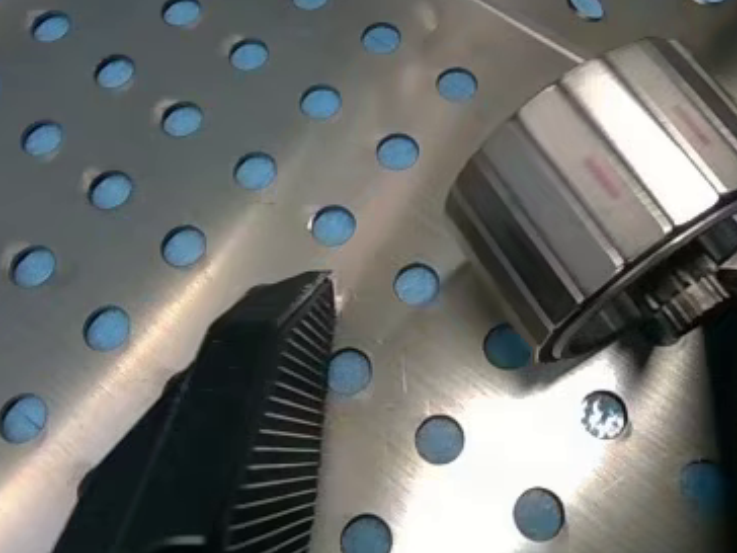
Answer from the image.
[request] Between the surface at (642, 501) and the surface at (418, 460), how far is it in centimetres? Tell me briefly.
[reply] 2.8 cm or so.
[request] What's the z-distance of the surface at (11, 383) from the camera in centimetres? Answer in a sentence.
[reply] The surface at (11, 383) sits about 11.3 cm away.
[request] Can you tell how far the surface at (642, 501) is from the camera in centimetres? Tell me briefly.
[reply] Somewhere near 9.7 cm.
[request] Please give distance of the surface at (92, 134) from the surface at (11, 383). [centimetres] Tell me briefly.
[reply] Straight line: 3.8 cm.
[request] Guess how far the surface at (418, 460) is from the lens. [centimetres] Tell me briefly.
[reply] 10.2 cm, roughly.
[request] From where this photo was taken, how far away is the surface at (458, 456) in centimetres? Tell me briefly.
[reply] About 10.1 cm from the camera.
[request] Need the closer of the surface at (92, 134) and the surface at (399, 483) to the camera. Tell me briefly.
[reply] Going with the surface at (399, 483).
